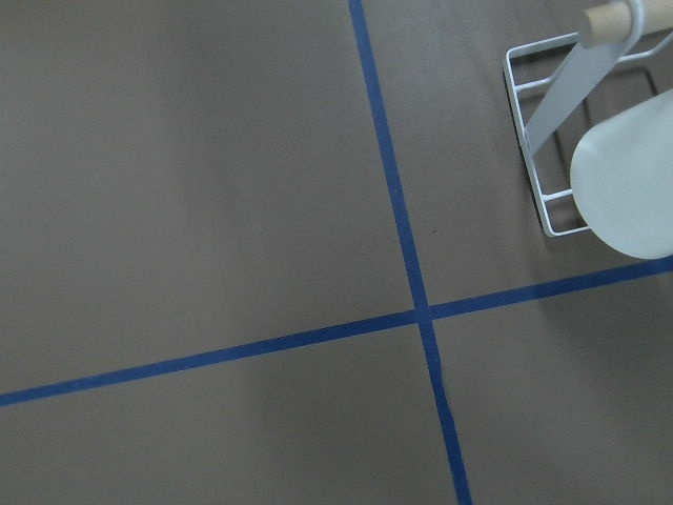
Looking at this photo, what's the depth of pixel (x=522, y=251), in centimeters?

33.6cm

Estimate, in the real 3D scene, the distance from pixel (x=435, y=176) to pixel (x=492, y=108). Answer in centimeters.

6.1cm

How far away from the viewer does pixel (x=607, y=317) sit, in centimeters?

32.4cm

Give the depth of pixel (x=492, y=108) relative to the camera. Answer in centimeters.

34.4cm

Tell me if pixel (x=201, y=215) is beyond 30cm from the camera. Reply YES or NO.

YES

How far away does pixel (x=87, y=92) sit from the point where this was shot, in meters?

0.403m

